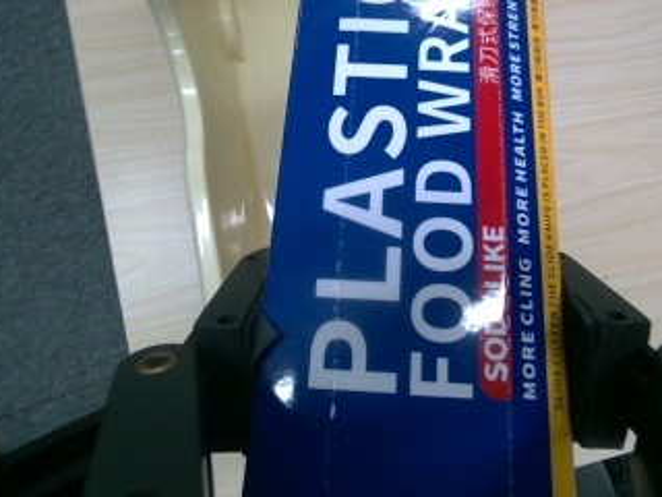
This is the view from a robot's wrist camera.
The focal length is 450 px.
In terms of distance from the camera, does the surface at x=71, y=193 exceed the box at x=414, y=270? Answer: yep
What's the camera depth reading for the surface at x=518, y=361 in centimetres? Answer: 7.6 cm
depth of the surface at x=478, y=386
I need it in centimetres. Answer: 7.5 cm
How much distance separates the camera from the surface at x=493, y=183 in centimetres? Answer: 8.5 cm
